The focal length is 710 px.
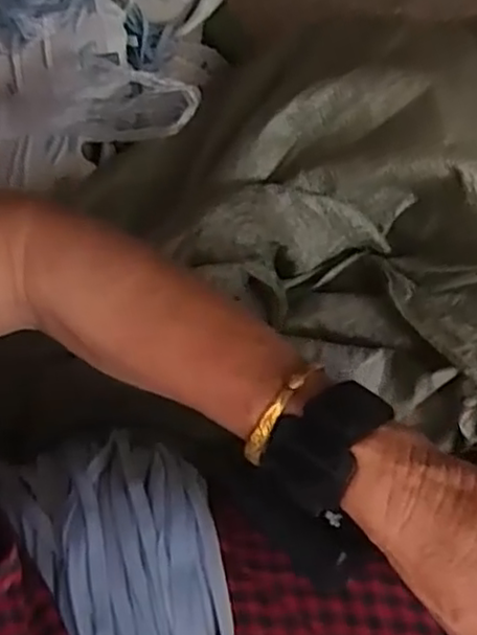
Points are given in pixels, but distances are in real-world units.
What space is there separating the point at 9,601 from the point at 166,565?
9.2cm

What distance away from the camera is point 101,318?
31.5 cm

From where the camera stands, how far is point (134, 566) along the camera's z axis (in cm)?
34.7

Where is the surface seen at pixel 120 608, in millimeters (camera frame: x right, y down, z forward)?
(-56, 136, 337)

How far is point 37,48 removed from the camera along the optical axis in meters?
0.699

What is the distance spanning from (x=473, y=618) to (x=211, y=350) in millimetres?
141

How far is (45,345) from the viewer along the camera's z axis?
0.712m

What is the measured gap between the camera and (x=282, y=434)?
0.289m

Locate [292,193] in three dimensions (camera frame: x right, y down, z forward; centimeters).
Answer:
(5.1, -12.0, 67.5)

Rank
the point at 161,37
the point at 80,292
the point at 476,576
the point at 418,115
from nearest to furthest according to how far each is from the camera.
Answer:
the point at 476,576
the point at 80,292
the point at 418,115
the point at 161,37

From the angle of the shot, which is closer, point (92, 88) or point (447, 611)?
point (447, 611)

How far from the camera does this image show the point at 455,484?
0.278 metres

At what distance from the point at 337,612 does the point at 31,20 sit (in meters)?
0.613

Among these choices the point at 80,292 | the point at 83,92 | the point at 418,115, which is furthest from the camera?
the point at 83,92

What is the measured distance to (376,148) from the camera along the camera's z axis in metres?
0.656

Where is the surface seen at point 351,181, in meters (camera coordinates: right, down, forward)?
(0.107, -0.129, 0.669)

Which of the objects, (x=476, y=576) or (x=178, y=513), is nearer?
(x=476, y=576)

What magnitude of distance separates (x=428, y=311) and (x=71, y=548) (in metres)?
0.439

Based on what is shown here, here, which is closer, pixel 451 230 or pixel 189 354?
pixel 189 354

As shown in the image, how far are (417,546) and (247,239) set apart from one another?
0.402 metres

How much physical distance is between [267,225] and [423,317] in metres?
0.172

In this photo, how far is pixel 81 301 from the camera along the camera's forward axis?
31.2 cm

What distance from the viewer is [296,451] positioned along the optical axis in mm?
288
